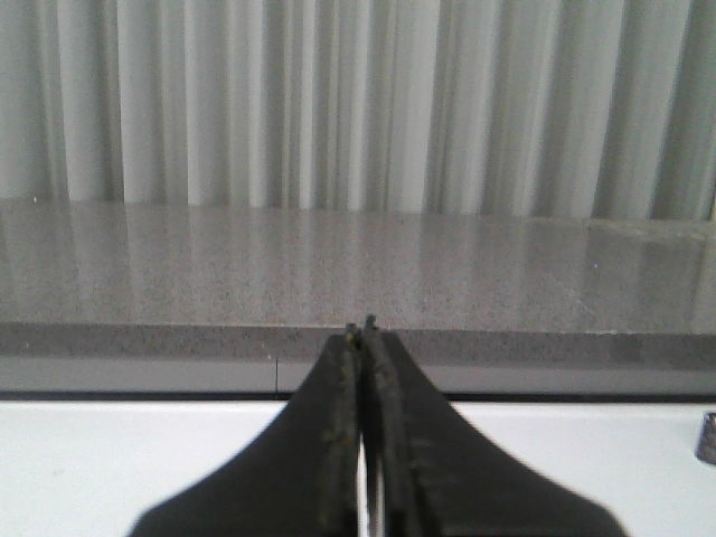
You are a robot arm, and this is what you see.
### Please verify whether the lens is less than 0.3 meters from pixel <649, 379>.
no

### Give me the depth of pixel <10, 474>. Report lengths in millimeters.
499

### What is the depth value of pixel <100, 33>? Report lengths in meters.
1.108

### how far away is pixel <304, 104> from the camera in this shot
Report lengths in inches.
43.9

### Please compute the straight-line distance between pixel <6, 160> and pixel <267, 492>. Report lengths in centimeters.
129.9

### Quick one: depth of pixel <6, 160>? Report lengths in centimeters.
113.2

